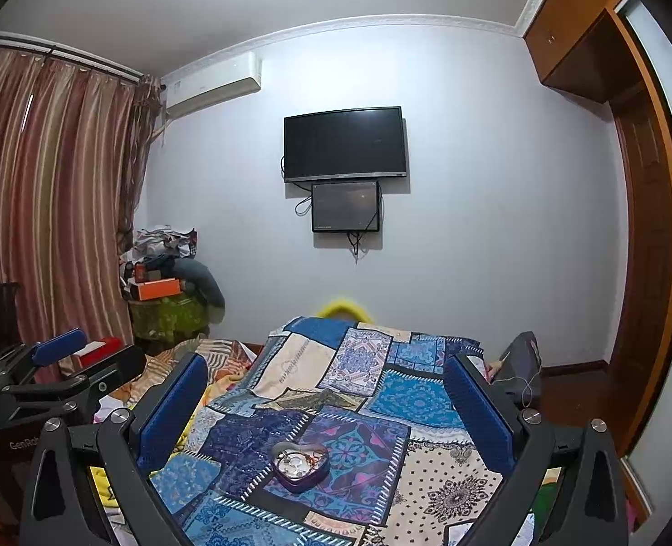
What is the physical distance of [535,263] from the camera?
54.39 inches

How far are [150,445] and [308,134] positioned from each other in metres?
1.686

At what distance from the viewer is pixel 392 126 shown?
140.2cm

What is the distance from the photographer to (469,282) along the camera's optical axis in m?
1.497

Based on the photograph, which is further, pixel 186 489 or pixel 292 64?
pixel 292 64

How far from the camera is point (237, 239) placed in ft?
5.824

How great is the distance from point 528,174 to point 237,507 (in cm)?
190.7

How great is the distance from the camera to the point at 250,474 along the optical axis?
1.179ft

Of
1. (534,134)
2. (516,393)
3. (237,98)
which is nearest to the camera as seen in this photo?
(516,393)

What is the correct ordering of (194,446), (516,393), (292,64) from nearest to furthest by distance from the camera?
1. (194,446)
2. (516,393)
3. (292,64)

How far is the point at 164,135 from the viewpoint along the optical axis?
1.821 metres

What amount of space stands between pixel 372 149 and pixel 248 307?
4.173 feet

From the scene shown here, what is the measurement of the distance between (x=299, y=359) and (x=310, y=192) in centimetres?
109.3

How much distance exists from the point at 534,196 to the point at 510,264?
17.72 inches

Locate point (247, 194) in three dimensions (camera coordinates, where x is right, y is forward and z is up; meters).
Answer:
(-0.573, 1.719, 0.518)

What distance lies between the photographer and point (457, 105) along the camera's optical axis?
1.352 meters

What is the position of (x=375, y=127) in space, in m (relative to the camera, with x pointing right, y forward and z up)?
(0.230, 1.423, 0.820)

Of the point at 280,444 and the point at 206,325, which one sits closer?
the point at 280,444

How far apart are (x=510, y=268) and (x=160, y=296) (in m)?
2.085

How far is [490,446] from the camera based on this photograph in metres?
0.078

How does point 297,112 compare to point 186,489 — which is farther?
point 297,112

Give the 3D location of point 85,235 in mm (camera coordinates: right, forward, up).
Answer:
(-1637, 1281, 257)

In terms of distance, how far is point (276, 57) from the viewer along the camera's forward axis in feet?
5.028
